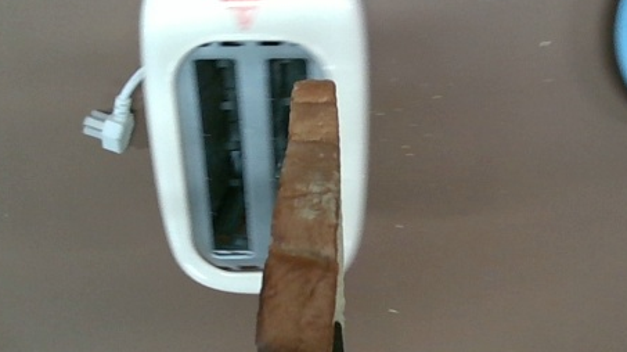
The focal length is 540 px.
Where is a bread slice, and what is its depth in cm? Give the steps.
Location: (302, 305)
Edge pixels: (265, 271), (341, 280)
Span in the image = √((341 - 265)² + (280 - 271)²) = 77 px
True span ≈ 2.0 cm
Depth = focal length · true span / span in the image = 540 · 2.0 / 77 = 14.0 cm
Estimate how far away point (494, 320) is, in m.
0.566
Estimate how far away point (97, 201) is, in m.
0.502
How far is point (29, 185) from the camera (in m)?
0.494
